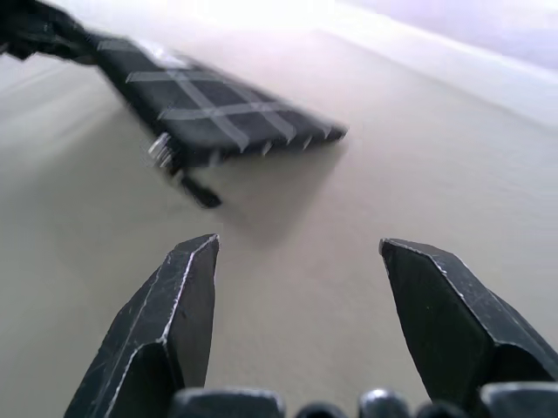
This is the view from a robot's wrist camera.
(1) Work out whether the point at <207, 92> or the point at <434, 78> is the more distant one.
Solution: That would be the point at <434, 78>.
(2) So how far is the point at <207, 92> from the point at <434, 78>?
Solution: Around 0.151 meters.
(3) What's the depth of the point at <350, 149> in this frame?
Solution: Around 0.212 meters.
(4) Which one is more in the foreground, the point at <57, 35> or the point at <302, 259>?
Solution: I'd say the point at <302, 259>.
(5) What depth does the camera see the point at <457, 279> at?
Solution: Roughly 0.068 meters from the viewpoint.
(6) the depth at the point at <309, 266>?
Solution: Somewhere near 0.171 meters.
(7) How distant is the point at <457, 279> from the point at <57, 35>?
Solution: Just about 0.308 meters.
